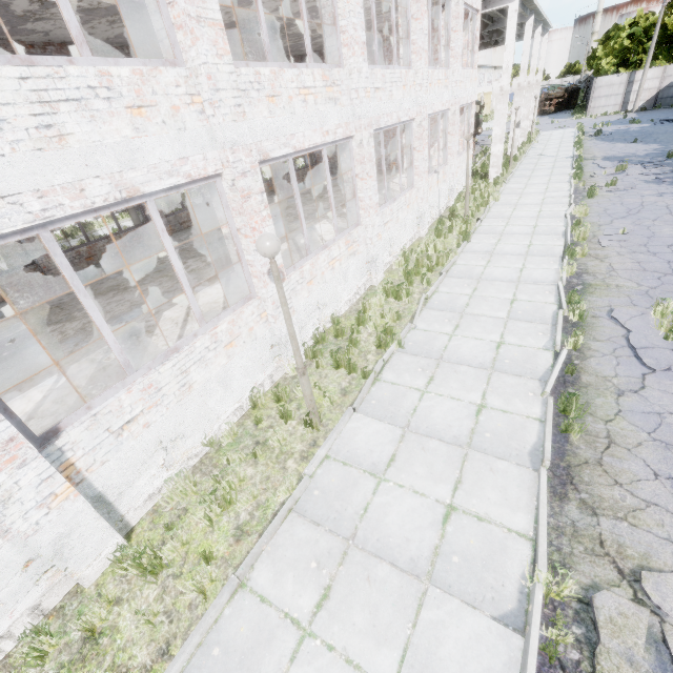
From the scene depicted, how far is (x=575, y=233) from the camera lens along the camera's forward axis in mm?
10953

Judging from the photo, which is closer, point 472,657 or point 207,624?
point 472,657

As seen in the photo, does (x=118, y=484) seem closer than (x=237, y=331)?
Yes

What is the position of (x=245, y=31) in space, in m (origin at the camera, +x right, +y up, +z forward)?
(-3.64, 12.23, 13.48)

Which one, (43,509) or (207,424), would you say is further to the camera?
(207,424)

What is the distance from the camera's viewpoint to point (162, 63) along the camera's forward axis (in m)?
4.36

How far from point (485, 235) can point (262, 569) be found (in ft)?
41.5

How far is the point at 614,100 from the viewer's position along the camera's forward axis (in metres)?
37.4

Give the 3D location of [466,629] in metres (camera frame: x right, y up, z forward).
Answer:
(1.32, -2.99, 3.43)

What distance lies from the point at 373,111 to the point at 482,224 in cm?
703

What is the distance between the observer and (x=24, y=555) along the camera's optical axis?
152 inches

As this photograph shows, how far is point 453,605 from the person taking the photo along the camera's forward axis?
3615mm

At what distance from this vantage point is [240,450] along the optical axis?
585 cm

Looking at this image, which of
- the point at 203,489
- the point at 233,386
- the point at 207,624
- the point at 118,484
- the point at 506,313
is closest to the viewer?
the point at 207,624

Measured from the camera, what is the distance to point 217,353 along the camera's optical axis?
578 centimetres

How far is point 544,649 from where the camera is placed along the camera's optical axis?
3207 millimetres

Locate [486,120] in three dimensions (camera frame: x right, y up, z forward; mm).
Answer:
(24144, 34819, 54219)

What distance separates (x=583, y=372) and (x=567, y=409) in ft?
4.05

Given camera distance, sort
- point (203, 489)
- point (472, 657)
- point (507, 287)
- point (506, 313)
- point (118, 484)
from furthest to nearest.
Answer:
point (507, 287)
point (506, 313)
point (203, 489)
point (118, 484)
point (472, 657)

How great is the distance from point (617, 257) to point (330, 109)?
29.3 ft

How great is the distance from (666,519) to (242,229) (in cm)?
706

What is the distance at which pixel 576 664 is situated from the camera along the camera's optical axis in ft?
10.3

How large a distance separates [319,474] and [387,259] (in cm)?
799
